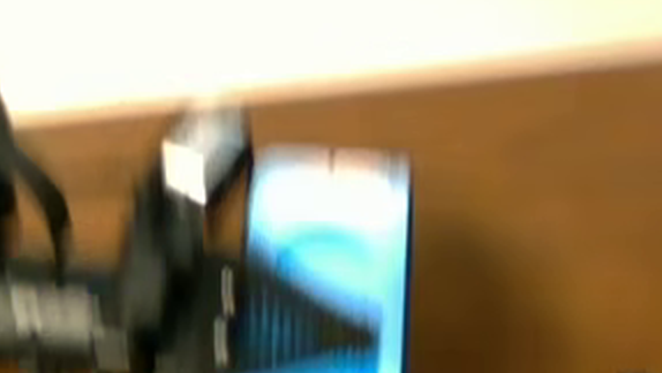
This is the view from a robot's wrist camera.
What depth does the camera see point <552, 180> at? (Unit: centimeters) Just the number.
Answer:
59.0
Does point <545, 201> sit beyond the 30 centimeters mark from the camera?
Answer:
Yes.
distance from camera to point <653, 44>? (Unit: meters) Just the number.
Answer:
0.651
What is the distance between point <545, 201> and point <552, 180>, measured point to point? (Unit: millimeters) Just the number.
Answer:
23
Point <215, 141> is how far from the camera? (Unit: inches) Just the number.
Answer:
12.5
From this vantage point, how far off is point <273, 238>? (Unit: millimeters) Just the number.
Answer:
328
